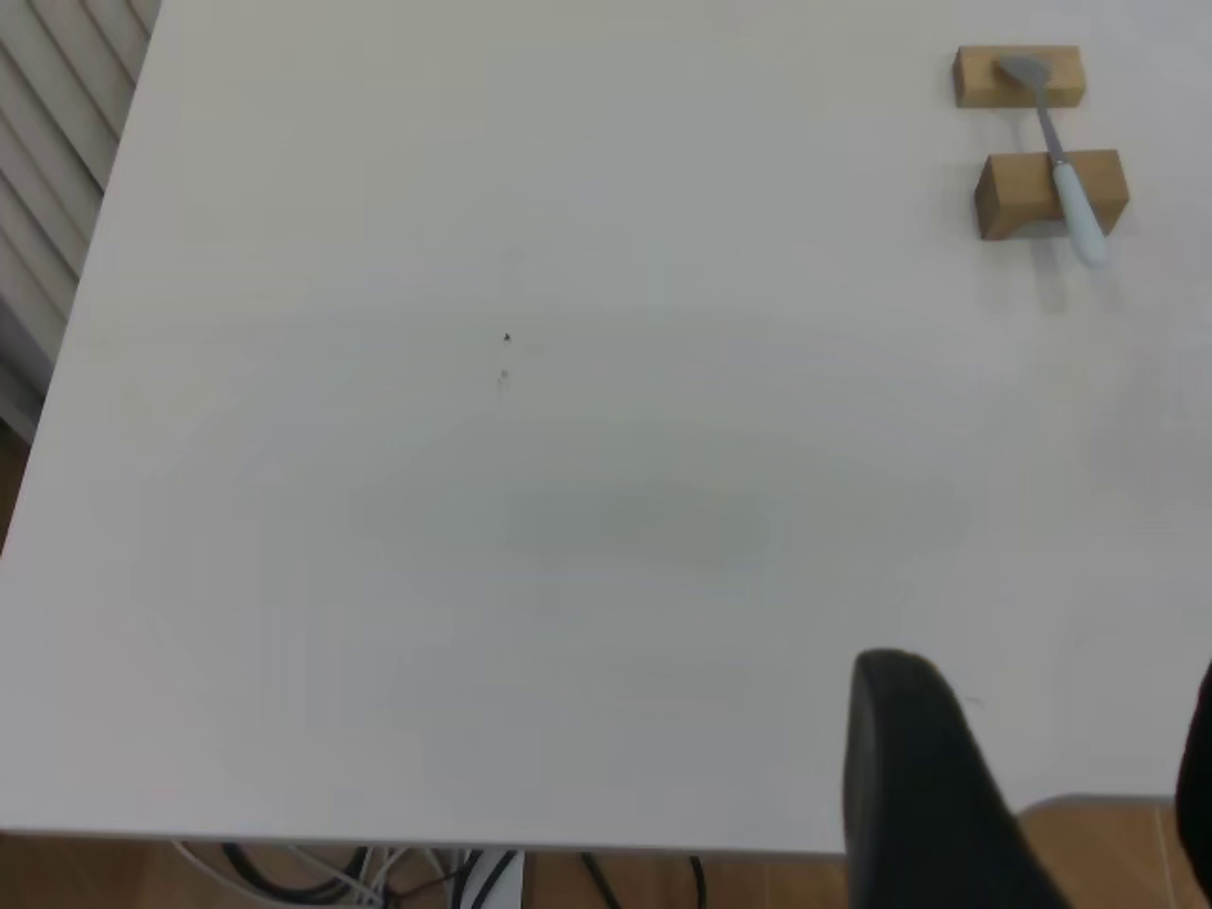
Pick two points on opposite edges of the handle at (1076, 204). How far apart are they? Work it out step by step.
Actual size ≈ 5.3 cm
Edge pixels: (1062, 162), (1096, 264)
Apparent size = √((1096 - 1062)² + (264 - 162)²) = 108 px
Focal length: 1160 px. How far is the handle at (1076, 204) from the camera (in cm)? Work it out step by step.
Depth = focal length × actual size / apparent size = 1160 × 5.3 / 108 = 56.9 cm
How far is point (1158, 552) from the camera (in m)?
0.50
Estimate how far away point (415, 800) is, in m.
0.46
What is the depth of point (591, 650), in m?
0.49
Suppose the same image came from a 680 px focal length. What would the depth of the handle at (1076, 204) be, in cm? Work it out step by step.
Depth = focal length × actual size / apparent size = 680 × 5.3 / 108 = 33.4 cm
